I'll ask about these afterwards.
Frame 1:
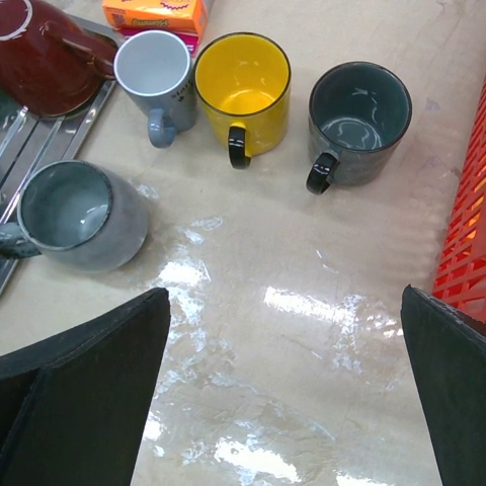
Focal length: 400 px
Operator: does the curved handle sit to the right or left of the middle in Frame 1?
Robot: Right
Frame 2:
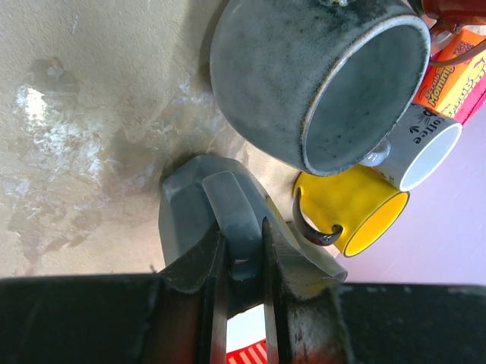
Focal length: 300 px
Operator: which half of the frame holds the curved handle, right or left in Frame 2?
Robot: Right
